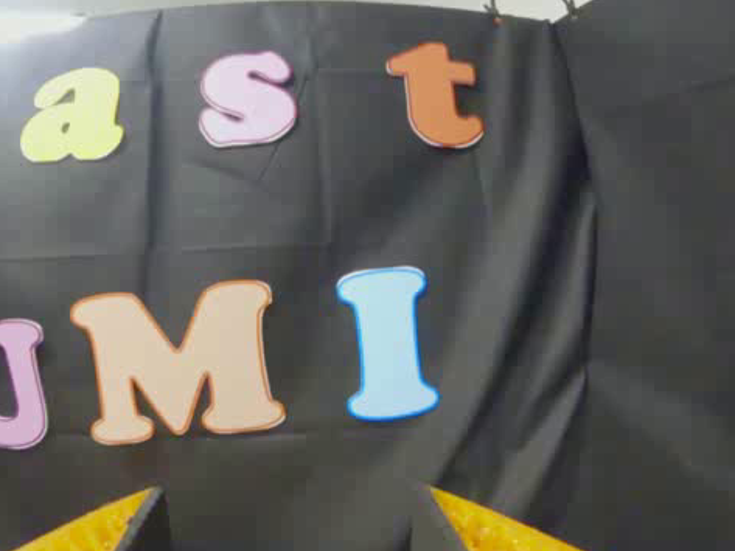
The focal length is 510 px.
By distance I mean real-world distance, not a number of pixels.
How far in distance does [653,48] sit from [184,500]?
1.337 meters

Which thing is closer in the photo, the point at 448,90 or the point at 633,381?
the point at 633,381

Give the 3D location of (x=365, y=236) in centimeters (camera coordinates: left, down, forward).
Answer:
(0.2, -8.2, 93.3)

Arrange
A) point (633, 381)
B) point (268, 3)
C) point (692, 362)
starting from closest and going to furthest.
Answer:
1. point (692, 362)
2. point (633, 381)
3. point (268, 3)

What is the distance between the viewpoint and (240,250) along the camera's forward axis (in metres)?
0.892

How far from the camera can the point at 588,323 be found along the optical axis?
38.11 inches

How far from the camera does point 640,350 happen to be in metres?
0.850

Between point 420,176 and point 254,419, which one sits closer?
point 254,419

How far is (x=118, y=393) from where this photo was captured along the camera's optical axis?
2.676 feet

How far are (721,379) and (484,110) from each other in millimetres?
756

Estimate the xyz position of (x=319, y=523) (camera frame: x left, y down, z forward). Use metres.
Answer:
(0.077, 0.525, 0.834)

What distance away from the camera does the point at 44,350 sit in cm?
80.8

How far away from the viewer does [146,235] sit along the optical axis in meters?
0.866

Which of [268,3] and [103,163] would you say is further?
[268,3]

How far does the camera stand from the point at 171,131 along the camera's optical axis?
904 mm

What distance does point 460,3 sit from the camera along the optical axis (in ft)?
4.527

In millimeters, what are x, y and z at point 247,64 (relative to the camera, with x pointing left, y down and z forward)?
(233, -504, 950)

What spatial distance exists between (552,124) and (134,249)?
2.903 ft

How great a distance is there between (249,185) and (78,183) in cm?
34.1

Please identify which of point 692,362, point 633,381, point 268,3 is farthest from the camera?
point 268,3

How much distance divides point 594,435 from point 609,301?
305 mm

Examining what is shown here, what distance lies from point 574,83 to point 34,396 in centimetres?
135.4

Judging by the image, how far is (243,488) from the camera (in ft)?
2.712
